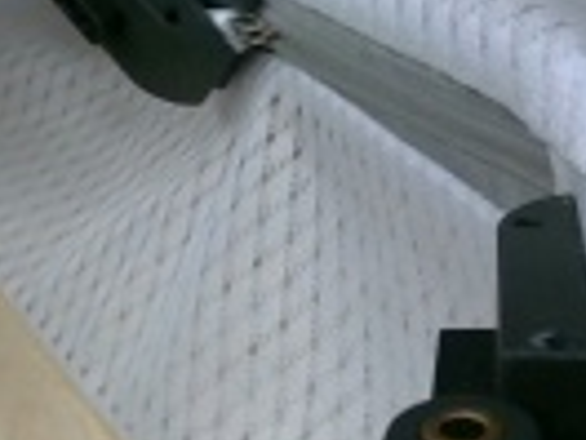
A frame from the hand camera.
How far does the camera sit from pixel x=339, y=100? 18.0 cm
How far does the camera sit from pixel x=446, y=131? 16.5 cm
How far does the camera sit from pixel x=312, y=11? 17.7 cm
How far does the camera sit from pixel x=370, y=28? 16.2 cm
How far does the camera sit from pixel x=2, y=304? 23.2 cm
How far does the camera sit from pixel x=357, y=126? 17.7 cm
